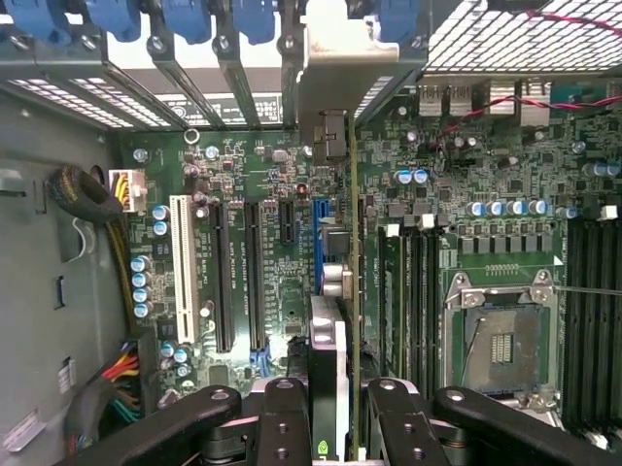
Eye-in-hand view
<question>Who is nearer to the camera, point (554, 287) or point (160, 47)? Tell me briefly.</question>
<answer>Should be point (160, 47).</answer>
<question>Who is nearer to the camera, point (519, 409) or point (253, 115)? Tell me briefly.</question>
<answer>Should be point (253, 115).</answer>
<question>Who is nearer to the camera, point (437, 296) or point (555, 48)? Tell me briefly.</question>
<answer>Should be point (555, 48).</answer>
<question>Find the distance between the motherboard at (293, 185) and the camera. In cm, please. Tell me briefly.</question>
<answer>I'd say 23.0 cm.</answer>
